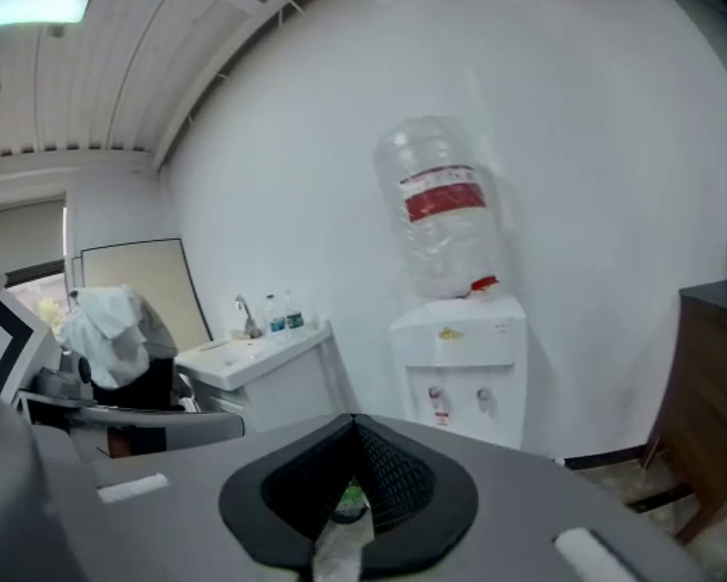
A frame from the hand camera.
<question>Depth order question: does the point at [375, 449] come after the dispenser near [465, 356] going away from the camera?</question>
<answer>No.</answer>
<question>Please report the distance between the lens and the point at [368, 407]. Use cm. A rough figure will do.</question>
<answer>90 centimetres.</answer>
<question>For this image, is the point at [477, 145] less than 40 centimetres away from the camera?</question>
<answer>No.</answer>
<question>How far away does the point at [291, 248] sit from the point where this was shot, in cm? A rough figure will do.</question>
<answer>91 centimetres.</answer>
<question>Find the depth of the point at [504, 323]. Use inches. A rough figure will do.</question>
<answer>14 inches.</answer>
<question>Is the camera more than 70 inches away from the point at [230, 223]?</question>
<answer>No.</answer>
